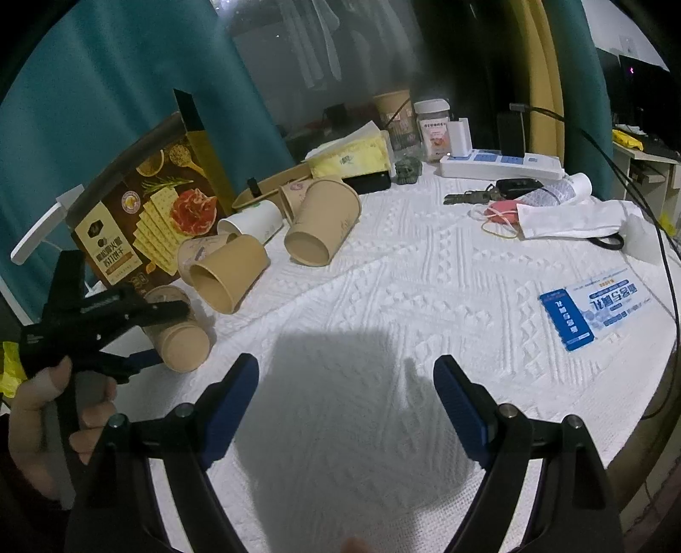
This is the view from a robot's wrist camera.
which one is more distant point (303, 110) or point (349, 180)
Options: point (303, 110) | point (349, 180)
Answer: point (303, 110)
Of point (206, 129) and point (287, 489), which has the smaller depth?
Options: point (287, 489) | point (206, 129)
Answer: point (287, 489)
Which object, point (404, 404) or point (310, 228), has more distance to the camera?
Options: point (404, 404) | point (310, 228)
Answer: point (310, 228)
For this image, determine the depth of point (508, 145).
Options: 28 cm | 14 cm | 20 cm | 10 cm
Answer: 28 cm
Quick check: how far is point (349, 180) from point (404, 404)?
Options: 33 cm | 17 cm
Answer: 33 cm
